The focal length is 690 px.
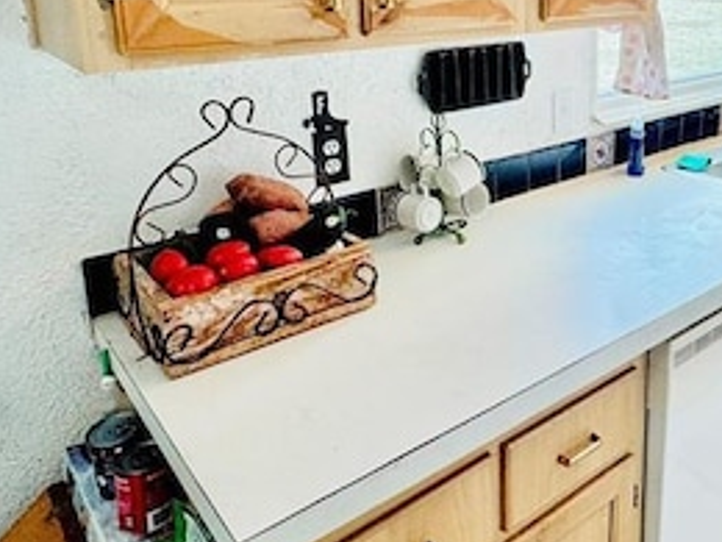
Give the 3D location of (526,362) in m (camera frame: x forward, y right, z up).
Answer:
(1.09, 0.26, -0.14)

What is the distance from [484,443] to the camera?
1023 millimetres

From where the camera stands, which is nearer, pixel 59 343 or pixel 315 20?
pixel 315 20

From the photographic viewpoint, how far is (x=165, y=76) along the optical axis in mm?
1304

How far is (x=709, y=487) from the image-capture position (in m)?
1.42

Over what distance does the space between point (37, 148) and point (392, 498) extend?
78cm

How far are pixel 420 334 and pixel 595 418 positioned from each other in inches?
12.8

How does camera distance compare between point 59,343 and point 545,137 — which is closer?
point 59,343

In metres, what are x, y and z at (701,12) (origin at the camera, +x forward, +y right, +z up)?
(2.00, 1.12, 0.85)

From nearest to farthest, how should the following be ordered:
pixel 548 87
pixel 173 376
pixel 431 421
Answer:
pixel 431 421, pixel 173 376, pixel 548 87

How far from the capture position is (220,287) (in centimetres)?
117

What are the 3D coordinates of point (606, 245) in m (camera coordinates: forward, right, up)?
(1.43, 0.53, 0.05)

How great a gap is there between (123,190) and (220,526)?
2.13 ft

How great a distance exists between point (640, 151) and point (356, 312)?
998mm

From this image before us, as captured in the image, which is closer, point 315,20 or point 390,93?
point 315,20

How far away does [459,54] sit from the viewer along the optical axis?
1.51 meters

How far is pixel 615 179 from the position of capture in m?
1.82

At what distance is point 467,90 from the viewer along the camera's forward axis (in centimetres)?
155

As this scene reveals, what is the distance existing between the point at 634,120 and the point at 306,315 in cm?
114

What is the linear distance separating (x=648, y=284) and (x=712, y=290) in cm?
12

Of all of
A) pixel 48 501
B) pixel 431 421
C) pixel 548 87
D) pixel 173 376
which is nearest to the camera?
pixel 431 421

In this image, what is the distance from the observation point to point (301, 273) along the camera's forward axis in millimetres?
1216

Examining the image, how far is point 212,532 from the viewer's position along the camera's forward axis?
3.11ft
